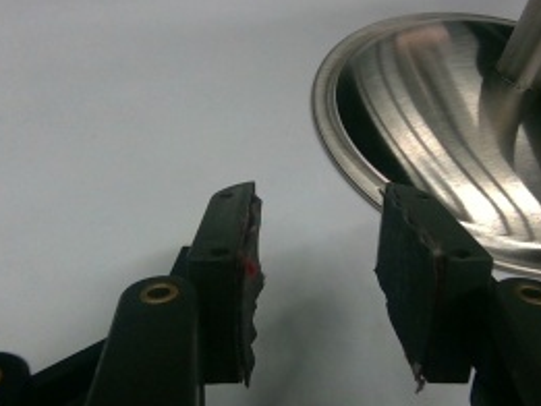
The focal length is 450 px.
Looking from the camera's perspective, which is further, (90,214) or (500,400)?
(90,214)

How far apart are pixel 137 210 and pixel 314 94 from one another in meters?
0.085

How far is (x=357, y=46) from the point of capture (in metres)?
0.201

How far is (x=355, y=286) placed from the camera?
0.130 m

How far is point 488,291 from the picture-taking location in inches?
2.87

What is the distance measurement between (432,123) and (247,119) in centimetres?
7.0

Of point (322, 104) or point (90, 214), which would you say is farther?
point (322, 104)

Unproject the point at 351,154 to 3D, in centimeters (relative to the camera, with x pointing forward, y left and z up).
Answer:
(16.0, -2.9, 1.7)

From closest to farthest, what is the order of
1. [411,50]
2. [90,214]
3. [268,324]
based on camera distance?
[268,324], [90,214], [411,50]

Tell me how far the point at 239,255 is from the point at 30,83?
6.06 inches

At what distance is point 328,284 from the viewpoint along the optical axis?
0.426 ft

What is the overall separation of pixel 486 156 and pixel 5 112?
7.05 inches

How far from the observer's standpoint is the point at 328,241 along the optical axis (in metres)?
0.139

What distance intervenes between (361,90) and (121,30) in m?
0.115

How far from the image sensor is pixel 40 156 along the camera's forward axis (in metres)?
0.158

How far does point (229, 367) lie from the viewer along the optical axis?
7.5 centimetres

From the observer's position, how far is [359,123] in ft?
0.555

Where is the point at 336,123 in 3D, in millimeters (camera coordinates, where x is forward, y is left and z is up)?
(169, -25, 30)

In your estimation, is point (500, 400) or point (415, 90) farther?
point (415, 90)

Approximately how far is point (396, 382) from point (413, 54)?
142mm

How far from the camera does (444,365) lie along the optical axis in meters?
0.078

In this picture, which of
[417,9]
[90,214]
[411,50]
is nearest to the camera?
[90,214]

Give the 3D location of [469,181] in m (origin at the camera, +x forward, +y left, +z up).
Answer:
(0.153, -0.068, 0.007)
